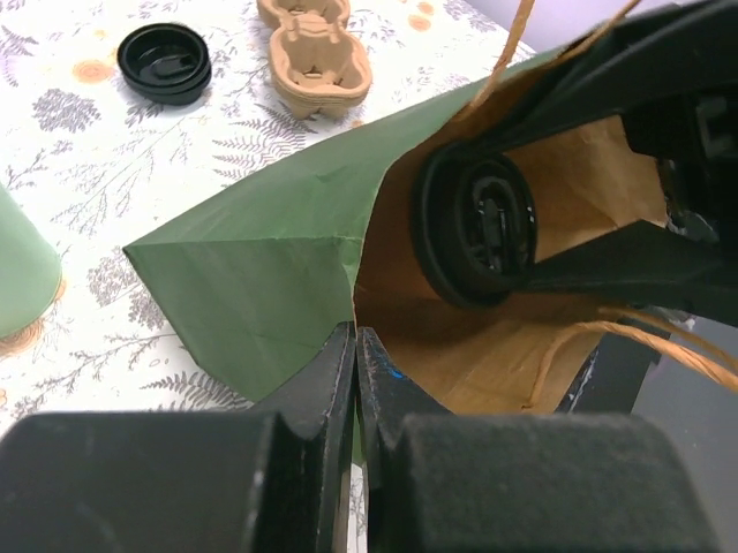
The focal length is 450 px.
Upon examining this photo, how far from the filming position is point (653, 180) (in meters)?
0.232

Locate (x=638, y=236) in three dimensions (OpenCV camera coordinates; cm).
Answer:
(13.3, -2.1, 21.5)

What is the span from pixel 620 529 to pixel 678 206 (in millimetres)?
225

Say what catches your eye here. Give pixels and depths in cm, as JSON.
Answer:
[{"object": "takeout coffee", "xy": [479, 225], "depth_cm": 21.5}]

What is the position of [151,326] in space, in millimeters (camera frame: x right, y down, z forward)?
(-175, 39, 377)

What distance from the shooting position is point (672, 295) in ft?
0.605

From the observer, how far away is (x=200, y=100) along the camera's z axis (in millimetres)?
491

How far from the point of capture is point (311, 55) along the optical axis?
1.660 feet

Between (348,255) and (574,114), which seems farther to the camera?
(574,114)

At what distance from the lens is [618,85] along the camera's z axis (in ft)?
0.507

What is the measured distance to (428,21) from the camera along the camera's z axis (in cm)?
64.7

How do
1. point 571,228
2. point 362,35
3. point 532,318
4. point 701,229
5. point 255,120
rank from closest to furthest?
point 701,229
point 532,318
point 571,228
point 255,120
point 362,35

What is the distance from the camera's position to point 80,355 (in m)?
0.355

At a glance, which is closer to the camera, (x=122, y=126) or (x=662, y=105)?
(x=662, y=105)

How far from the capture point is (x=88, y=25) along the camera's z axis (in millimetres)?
500

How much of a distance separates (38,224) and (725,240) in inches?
18.84

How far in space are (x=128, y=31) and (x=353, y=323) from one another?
0.541 m

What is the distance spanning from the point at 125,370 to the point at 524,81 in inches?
13.57
